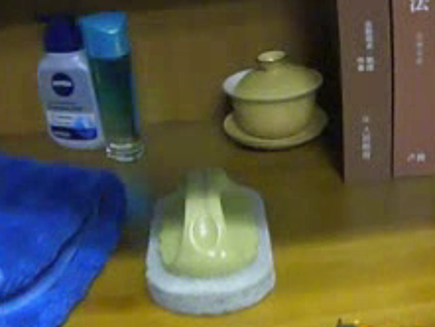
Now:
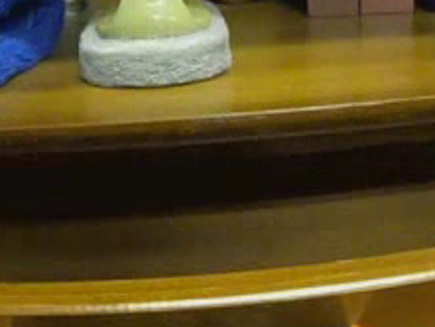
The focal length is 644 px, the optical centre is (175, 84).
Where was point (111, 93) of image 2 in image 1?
[176, 319]
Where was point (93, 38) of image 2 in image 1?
[159, 268]
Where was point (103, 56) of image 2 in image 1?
[169, 292]
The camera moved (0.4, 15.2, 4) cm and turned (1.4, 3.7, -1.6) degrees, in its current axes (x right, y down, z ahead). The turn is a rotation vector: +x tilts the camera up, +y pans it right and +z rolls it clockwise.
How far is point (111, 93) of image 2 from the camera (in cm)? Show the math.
Match in image 1: (176, 319)
Lens distortion: too large to triangulate
Depth ~ 28.6 cm
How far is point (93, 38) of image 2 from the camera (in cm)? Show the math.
Match in image 1: (159, 268)
Lens distortion: too large to triangulate
Depth ~ 31.0 cm
